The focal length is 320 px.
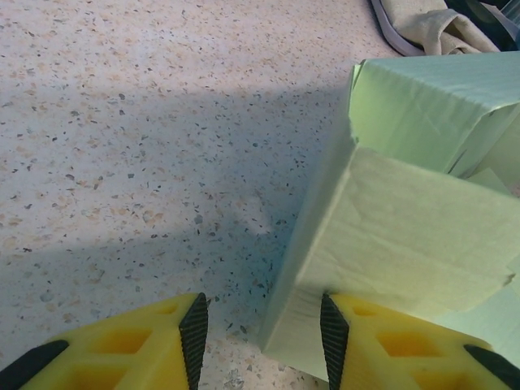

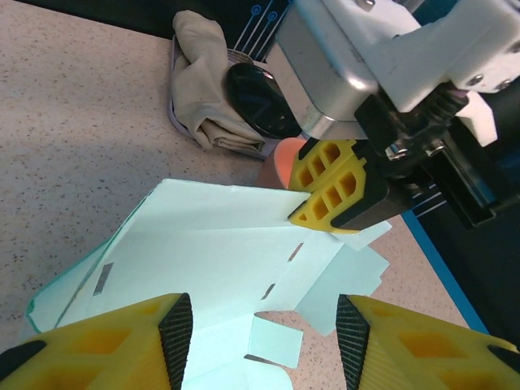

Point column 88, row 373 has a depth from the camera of 58 mm.
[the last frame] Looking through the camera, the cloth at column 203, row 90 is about 401 mm away.
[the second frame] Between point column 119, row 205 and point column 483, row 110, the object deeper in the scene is point column 119, row 205.
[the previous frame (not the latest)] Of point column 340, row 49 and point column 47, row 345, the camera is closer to point column 47, row 345.
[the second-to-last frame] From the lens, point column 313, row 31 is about 289 mm away.
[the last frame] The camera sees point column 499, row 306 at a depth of 544 mm.
